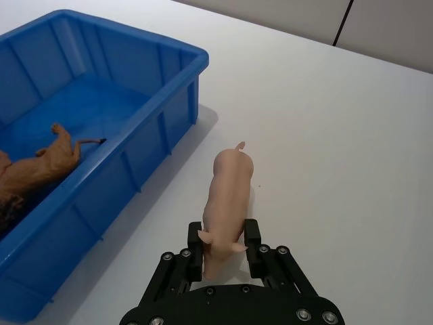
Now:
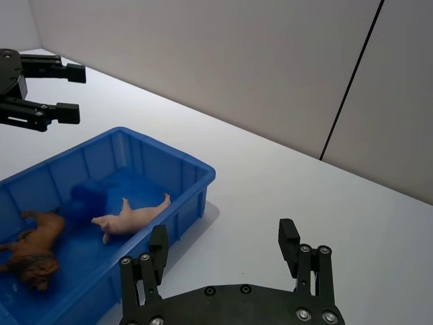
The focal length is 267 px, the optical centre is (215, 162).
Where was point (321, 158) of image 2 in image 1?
[334, 44]
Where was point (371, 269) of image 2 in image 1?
[414, 163]
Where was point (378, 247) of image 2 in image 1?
[418, 138]
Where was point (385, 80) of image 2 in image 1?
out of view
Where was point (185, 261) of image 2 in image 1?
[181, 178]
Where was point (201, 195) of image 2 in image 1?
[193, 90]
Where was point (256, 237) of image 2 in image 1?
[269, 142]
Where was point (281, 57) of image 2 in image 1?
out of view
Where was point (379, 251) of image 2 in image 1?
[421, 142]
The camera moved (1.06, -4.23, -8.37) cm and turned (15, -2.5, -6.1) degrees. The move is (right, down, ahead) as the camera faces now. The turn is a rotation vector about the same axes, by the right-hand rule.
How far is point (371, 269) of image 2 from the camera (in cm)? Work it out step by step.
In image 1: (414, 163)
Lens distortion: small
Without the rotation = (414, 163) rotated by (-15, 2.5, 6.1) degrees = (438, 260)
Disparity in x = 438 - 371 = 67 px
Pixels from centre = 438 - 215 = 223 px
Depth = (focal length · move right - pixels from centre · move ahead) / disparity = (267 · 1.06 - 223 · (-8.37)) / 67 = (283.02 - (-1866.51)) / 67 = 2149.53 / 67 = 32.1 cm
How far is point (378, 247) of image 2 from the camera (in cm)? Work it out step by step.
In image 1: (418, 138)
Lens distortion: small
Without the rotation = (418, 138) rotated by (-15, 2.5, 6.1) degrees = (440, 233)
Disparity in x = 440 - 378 = 62 px
Pixels from centre = 440 - 215 = 225 px
Depth = (focal length · move right - pixels from centre · move ahead) / disparity = (267 · 1.06 - 225 · (-8.37)) / 62 = (283.02 - (-1883.25)) / 62 = 2166.27 / 62 = 34.9 cm
